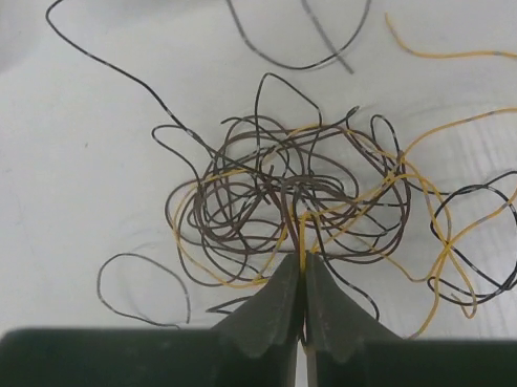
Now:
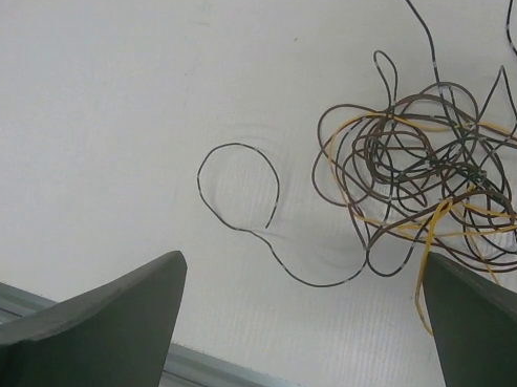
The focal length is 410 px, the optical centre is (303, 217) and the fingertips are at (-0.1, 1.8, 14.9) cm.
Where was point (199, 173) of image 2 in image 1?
[101, 296]
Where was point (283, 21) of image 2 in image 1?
[68, 134]
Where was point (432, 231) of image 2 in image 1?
[304, 249]
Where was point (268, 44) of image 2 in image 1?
[69, 161]
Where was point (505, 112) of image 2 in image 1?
[304, 109]
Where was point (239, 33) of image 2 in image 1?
[40, 163]
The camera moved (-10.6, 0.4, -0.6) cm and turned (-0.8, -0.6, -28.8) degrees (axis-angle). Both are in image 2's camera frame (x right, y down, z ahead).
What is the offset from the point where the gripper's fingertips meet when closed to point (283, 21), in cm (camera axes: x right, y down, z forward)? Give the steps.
Match in image 1: (68, 134)
Lens distortion: small
With the camera's turn undone = (68, 134) rotated by (0.8, 0.6, 28.8) degrees = (143, 27)
Disparity in x = 143 - 283 = -140 px
Pixels from centre = 143 - 303 = -160 px
Depth = (focal length * move right - pixels from centre * move ahead) / disparity = (410 * (-10.6) - (-160) * (-0.6)) / (-140) = (-4346 - 96) / (-140) = -4442 / (-140) = 31.7 cm
Right of the camera = (x - centre x) * depth / focal length = (283 - 303) * 31.7 / 410 = -1.5 cm
Down from the camera = (y - centre y) * depth / focal length = (21 - 217) * 31.7 / 410 = -15.2 cm
Offset = (right, down, depth) - fingertips = (-1.5, -15.2, 31.7) - (-0.1, 1.8, 14.9) = (-1.4, -17.0, 16.8) cm
Between the fingers? no
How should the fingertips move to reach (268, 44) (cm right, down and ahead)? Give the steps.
Match in image 1: (69, 161)
Lens distortion: small
With the camera's turn undone = (69, 161) rotated by (0.8, 0.6, 28.8) degrees = (131, 51)
Disparity in x = 131 - 268 = -137 px
Pixels from centre = 131 - 303 = -172 px
Depth = (focal length * move right - pixels from centre * move ahead) / disparity = (410 * (-10.6) - (-172) * (-0.6)) / (-137) = (-4346 - 103.2) / (-137) = -4449.2 / (-137) = 32.5 cm
Right of the camera = (x - centre x) * depth / focal length = (268 - 303) * 32.5 / 410 = -2.8 cm
Down from the camera = (y - centre y) * depth / focal length = (44 - 217) * 32.5 / 410 = -13.7 cm
Offset = (right, down, depth) - fingertips = (-2.8, -13.7, 32.5) - (-0.1, 1.8, 14.9) = (-2.7, -15.5, 17.6) cm
Between the fingers? no
